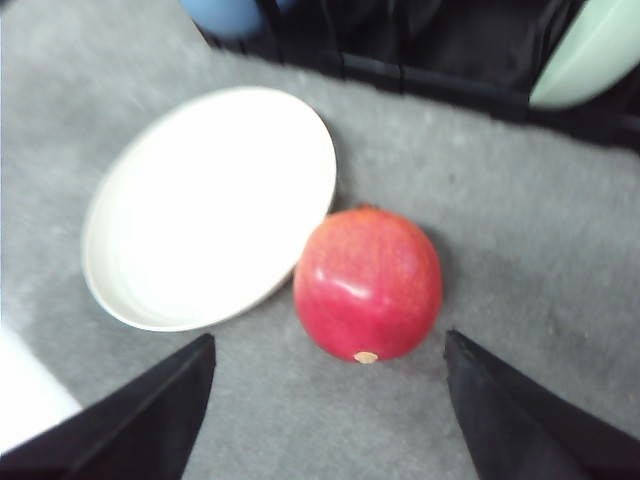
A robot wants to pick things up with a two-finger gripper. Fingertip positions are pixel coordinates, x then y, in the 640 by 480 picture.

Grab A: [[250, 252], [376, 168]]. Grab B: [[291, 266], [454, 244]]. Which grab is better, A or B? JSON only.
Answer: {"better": "B", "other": "misses"}

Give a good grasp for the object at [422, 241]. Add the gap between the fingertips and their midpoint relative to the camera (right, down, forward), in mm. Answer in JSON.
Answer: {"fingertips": [[297, 338], [440, 238]], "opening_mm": 90, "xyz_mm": [21, 26, 233]}

